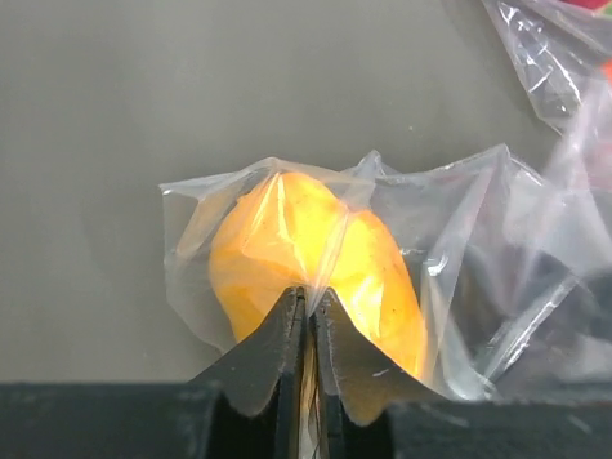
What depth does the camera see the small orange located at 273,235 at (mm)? From the viewpoint of this photo, the small orange located at 273,235 is 150 mm away.
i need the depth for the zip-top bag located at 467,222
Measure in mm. The photo places the zip-top bag located at 467,222 at a depth of 243 mm.
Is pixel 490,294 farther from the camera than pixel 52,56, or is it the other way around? Of pixel 490,294 and pixel 52,56, the one farther from the camera is pixel 490,294.
